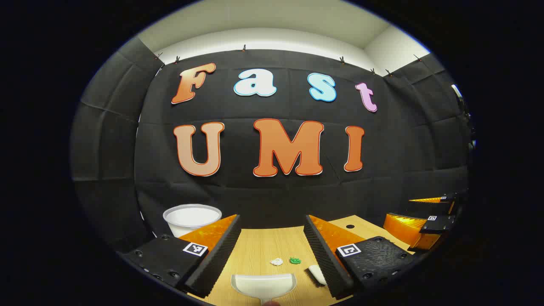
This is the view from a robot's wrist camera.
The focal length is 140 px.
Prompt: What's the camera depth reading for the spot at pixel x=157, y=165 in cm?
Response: The range from the camera to the spot at pixel x=157, y=165 is 45.3 cm.

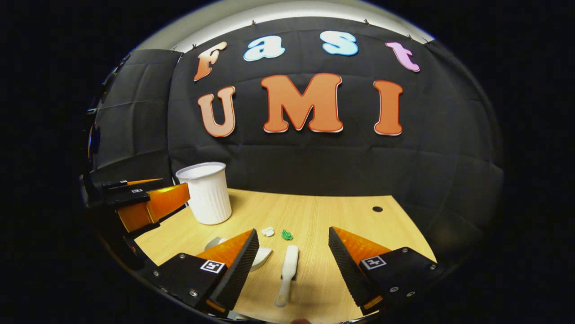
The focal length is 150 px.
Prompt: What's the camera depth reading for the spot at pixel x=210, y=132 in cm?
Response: The range from the camera to the spot at pixel x=210, y=132 is 65.6 cm.

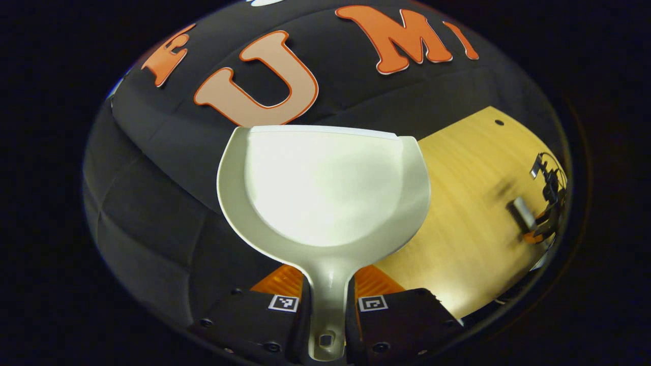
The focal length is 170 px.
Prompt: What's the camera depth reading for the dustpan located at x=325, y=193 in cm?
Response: The range from the camera to the dustpan located at x=325, y=193 is 15.5 cm.

